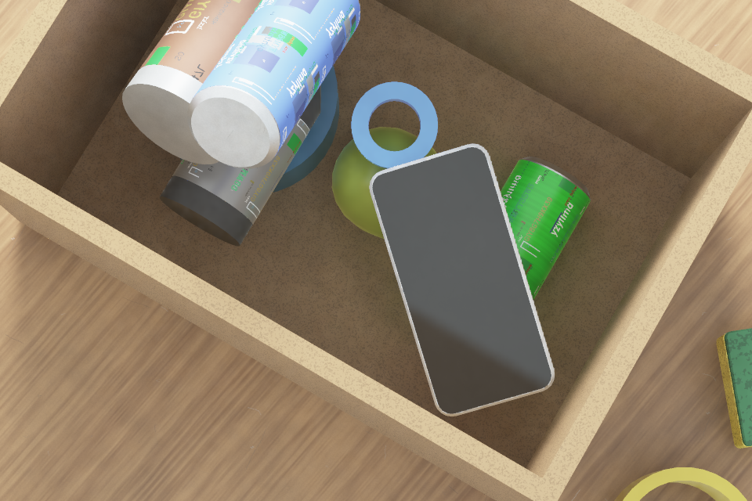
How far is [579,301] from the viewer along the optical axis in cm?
123.1

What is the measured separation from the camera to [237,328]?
1016 millimetres

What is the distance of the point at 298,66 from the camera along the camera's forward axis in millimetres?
1014

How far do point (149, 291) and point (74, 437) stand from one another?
125 mm

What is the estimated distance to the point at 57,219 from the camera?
40.18 inches

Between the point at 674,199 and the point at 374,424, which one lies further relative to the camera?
the point at 674,199

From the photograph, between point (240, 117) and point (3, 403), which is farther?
point (3, 403)

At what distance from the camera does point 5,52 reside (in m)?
1.261

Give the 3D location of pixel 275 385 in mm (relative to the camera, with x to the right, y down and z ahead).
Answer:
(-65, 88, 1227)

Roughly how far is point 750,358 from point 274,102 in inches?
15.05

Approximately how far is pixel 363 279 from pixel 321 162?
0.082 m

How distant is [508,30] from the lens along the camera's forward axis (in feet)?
3.797

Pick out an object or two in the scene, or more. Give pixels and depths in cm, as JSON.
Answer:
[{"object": "can", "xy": [269, 78], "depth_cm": 99.4}]

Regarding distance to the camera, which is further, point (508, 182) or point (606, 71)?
point (508, 182)

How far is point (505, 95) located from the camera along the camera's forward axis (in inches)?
49.29

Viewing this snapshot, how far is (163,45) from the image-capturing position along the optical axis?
1.087 m

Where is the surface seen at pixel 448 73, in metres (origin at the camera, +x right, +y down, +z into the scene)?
(0.048, -0.117, 1.254)

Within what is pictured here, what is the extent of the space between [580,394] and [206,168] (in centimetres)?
26.1
